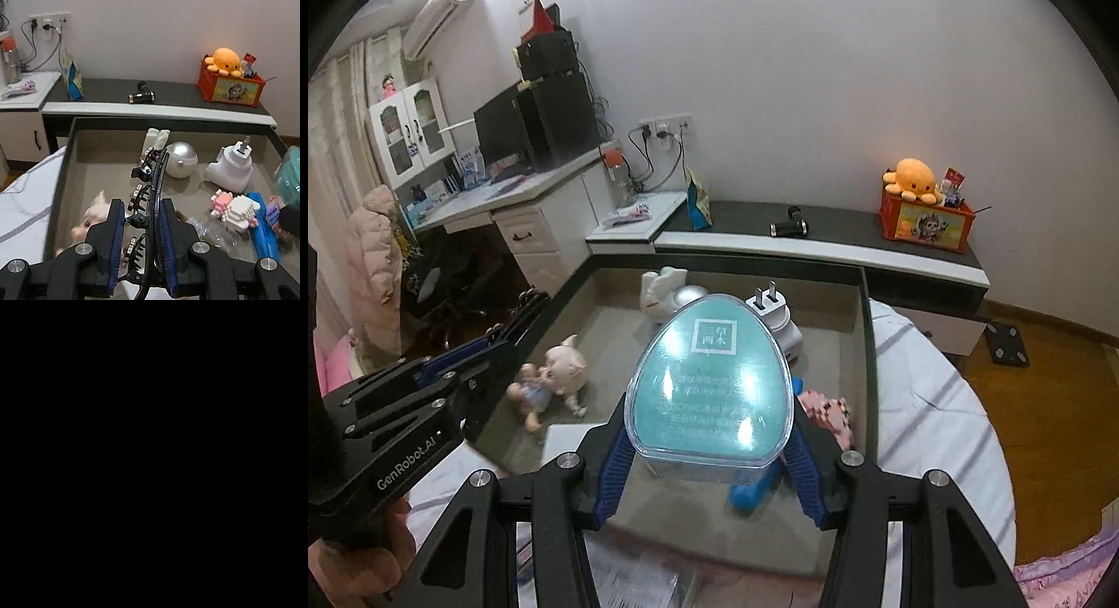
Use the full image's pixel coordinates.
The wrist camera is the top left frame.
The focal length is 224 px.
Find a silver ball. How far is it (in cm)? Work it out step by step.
Pixel: (181, 162)
Endpoints: (181, 179), (183, 141)
Size in pixels = sqrt((183 - 181)**2 + (179 - 141)**2) = 38 px
True size ~ 4.4 cm
Distance = focal length * true size / size in pixels = 224 * 4.4 / 38 = 25.9 cm
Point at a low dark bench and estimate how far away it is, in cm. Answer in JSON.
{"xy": [163, 98], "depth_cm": 107.9}
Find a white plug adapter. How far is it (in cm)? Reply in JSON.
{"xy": [232, 169], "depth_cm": 24.1}
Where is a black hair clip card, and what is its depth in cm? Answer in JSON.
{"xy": [150, 200], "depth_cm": 12.1}
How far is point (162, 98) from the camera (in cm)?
107.8
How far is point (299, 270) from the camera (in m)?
0.174
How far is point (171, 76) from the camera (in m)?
1.229
